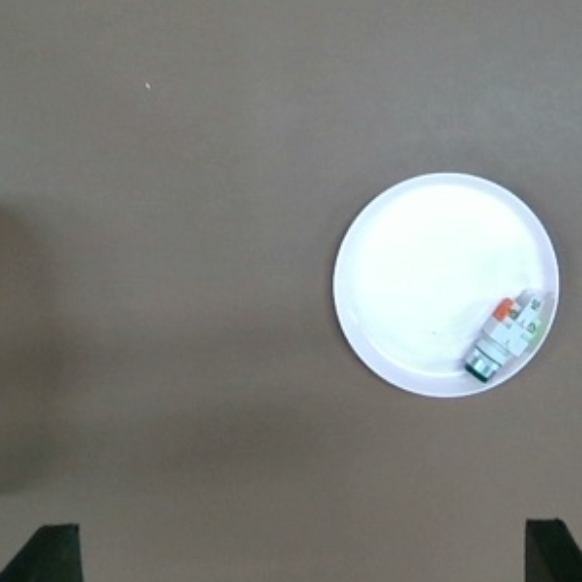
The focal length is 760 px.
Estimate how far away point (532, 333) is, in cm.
59.8
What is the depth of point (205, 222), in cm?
63.4
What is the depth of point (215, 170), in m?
0.631
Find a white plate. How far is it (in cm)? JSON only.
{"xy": [440, 248], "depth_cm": 62.9}
